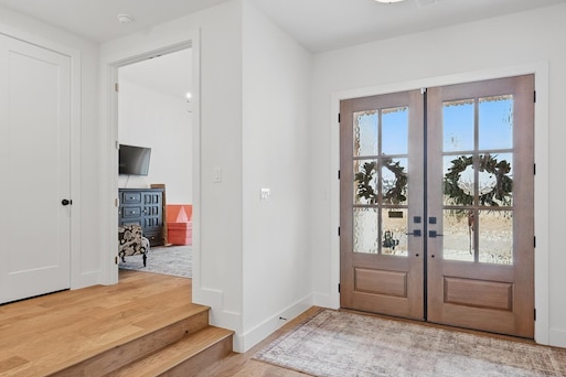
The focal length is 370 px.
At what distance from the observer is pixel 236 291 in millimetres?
3001

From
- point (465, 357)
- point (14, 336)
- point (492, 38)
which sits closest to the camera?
point (14, 336)

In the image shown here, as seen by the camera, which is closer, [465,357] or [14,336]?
[14,336]

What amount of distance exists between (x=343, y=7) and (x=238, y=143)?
148cm

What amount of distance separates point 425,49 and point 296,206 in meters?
2.00

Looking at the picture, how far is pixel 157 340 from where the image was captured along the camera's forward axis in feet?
8.49

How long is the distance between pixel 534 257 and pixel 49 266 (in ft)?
14.6

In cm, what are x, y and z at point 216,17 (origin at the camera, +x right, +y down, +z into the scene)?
(-56, -145, 316)

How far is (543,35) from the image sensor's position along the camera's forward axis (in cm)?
332

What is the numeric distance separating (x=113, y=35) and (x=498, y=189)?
4.00 m

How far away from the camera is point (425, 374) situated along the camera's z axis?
2649 mm

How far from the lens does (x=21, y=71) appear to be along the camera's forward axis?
10.8 feet

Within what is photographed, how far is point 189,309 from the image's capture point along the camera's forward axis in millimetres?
3065

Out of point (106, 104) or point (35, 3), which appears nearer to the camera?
point (35, 3)

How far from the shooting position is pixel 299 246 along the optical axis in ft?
13.1

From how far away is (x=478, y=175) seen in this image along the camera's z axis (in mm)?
3543

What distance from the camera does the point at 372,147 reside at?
4.00 meters

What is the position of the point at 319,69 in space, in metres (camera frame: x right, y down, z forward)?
(0.40, -1.34, 4.29)

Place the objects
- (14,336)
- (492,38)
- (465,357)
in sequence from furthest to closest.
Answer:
(492,38)
(465,357)
(14,336)

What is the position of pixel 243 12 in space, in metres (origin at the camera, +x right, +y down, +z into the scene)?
(-0.33, -1.42, 3.04)

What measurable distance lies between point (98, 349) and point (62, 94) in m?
2.64

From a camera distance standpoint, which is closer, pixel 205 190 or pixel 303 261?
pixel 205 190

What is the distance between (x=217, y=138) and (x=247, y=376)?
185 cm
